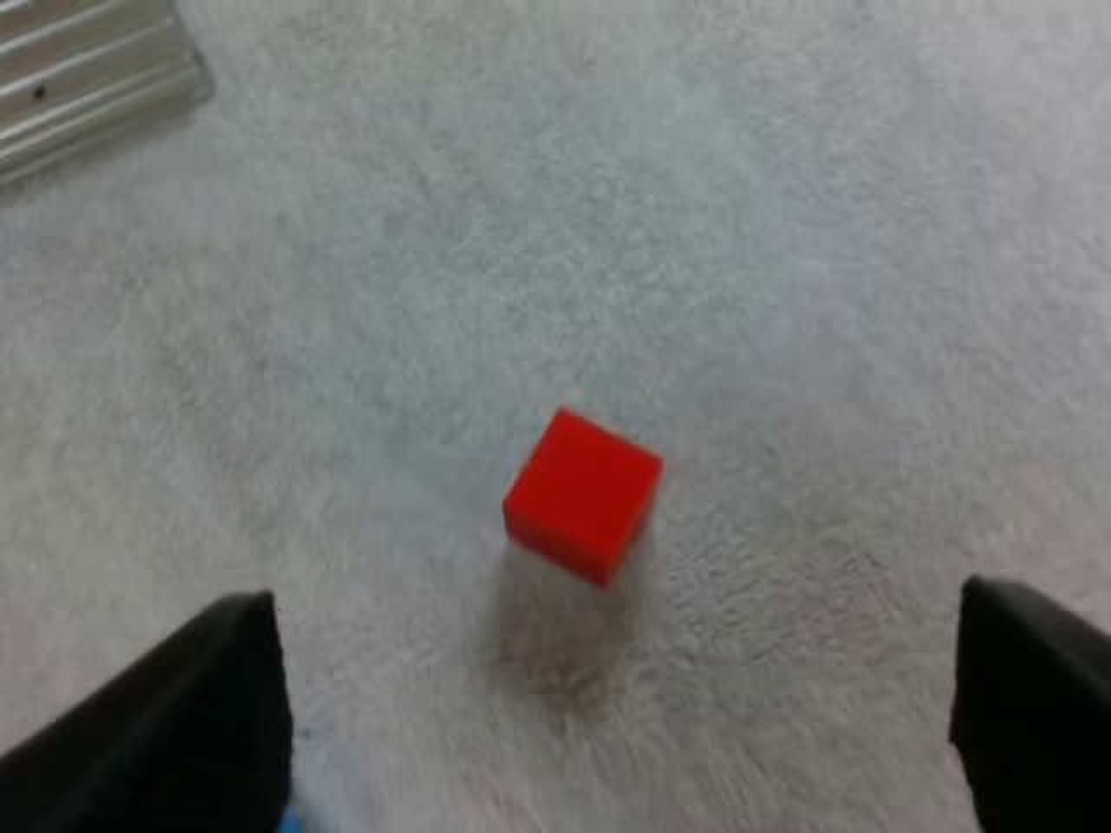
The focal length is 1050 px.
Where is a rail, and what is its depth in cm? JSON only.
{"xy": [87, 72], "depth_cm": 41.9}
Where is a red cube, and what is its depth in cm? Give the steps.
Location: (585, 491)
Opposite edges: (523, 466), (640, 526)
Size in pixels = √((640 − 523)² + (526 − 466)²) = 131 px
True size ≈ 4.1 cm
Depth = focal length × true size ÷ size in pixels = 1050 × 4.1 ÷ 131 = 32.9 cm
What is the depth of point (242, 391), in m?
0.381
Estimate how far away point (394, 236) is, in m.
0.405
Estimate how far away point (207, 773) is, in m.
0.087
